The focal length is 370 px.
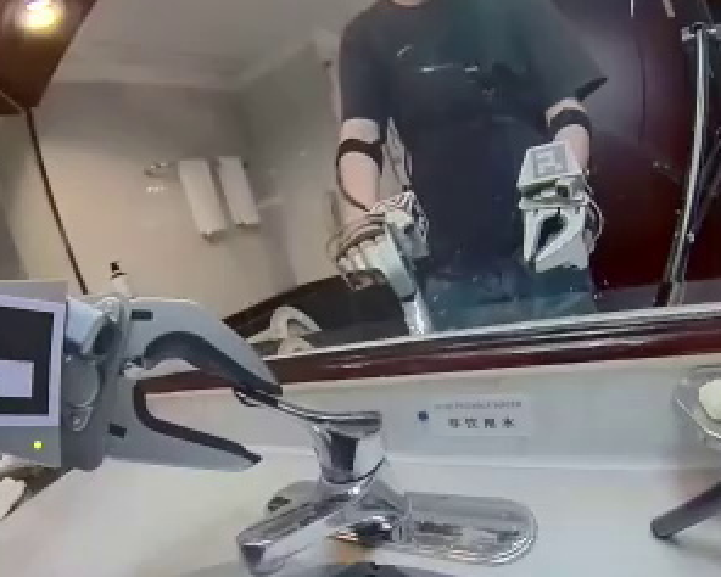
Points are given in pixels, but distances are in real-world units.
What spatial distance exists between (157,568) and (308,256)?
6.108 ft

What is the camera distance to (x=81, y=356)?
0.167 m

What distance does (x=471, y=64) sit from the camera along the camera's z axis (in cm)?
74.3

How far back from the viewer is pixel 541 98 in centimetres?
71.4

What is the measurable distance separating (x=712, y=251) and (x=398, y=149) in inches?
29.62

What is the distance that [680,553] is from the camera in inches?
5.79

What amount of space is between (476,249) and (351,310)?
1.275 m

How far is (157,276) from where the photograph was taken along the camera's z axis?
58.46 inches

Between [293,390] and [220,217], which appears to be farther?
[220,217]

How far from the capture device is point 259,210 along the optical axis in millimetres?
1994

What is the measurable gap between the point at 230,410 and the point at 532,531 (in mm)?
431

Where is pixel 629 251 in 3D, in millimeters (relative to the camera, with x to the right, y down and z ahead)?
(705, -127, 858)

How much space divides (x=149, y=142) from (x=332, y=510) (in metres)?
1.838

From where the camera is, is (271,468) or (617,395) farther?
(271,468)

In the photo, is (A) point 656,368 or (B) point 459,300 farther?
(B) point 459,300

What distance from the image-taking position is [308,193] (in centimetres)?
200.1

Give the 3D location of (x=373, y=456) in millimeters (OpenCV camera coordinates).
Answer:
(9, 125, 254)

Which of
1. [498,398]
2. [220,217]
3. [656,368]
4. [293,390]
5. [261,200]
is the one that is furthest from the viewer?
[261,200]

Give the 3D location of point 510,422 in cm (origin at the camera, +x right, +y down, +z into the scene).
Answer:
(13.4, 11.5, 29.5)

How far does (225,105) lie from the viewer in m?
1.951

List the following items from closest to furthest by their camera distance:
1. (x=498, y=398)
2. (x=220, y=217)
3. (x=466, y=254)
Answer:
(x=498, y=398) → (x=466, y=254) → (x=220, y=217)

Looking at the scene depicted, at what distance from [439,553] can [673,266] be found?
1.211ft

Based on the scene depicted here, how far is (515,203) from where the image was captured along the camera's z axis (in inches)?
30.46
